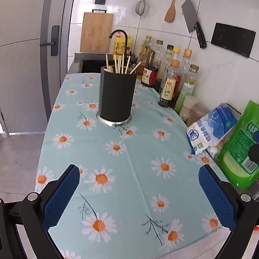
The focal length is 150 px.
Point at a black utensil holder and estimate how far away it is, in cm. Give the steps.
Position in the image: (117, 97)
Edges: (98, 94), (132, 99)
Size in the image = √((132 − 98)² + (99 − 94)²) = 34 px
True size ≈ 10.1 cm
Depth = focal length × true size ÷ size in the image = 150 × 10.1 ÷ 34 = 44.6 cm
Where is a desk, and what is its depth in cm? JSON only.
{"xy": [100, 156], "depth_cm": 34.9}
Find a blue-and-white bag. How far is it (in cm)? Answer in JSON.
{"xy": [209, 130], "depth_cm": 42.4}
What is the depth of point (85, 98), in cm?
56.5
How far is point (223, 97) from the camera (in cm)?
43.3
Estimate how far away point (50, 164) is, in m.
0.292
